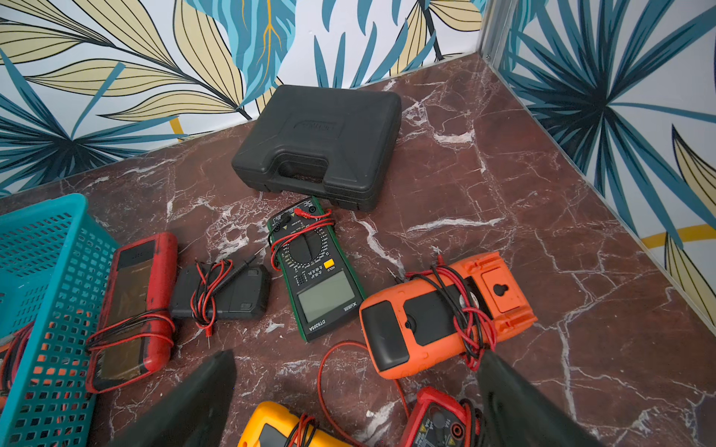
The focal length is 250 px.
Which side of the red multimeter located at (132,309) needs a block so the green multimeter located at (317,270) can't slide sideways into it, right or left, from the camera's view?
right
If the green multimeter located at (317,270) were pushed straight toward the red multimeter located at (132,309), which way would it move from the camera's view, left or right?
left
